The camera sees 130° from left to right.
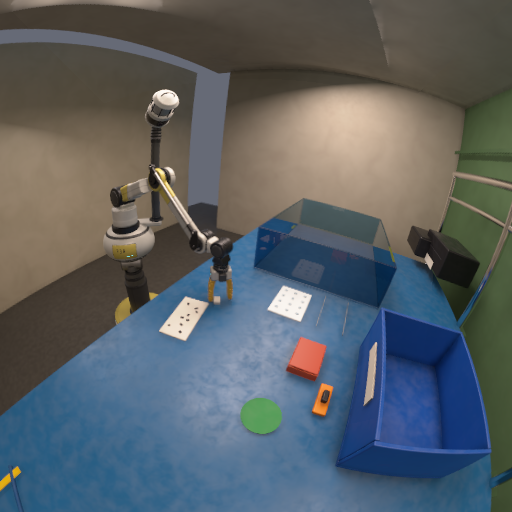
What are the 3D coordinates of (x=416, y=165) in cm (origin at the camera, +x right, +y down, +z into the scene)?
(198.7, -112.0, 214.2)

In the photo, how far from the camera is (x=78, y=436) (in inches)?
13.68

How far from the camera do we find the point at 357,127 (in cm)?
229.4

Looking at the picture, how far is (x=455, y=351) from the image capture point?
576 mm

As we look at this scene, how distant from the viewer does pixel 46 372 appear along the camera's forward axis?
1011mm

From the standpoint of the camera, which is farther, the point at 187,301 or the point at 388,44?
the point at 388,44

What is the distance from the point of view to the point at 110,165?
7.394ft

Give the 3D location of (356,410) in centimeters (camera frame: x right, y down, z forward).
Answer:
(29.4, 45.3, 50.7)

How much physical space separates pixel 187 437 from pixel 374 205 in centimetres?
297.4

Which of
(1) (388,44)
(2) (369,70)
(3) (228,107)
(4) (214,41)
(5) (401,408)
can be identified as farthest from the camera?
(3) (228,107)

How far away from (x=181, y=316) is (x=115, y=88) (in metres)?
2.821

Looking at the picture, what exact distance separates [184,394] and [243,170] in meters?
3.115

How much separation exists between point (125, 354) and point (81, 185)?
2.345m

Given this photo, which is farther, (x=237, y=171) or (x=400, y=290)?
(x=237, y=171)

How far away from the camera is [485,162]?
1.221m

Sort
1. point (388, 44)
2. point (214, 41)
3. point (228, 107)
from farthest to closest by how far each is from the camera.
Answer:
point (228, 107)
point (214, 41)
point (388, 44)

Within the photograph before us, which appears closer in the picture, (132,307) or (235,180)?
(132,307)

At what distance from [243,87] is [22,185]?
3.073 metres

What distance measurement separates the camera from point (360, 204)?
2.673 meters

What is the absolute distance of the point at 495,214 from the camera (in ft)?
3.551

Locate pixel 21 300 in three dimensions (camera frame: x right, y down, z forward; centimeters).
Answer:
(-261.2, 49.6, 149.7)

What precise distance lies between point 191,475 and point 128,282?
1.234m

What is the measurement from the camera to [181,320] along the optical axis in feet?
2.810
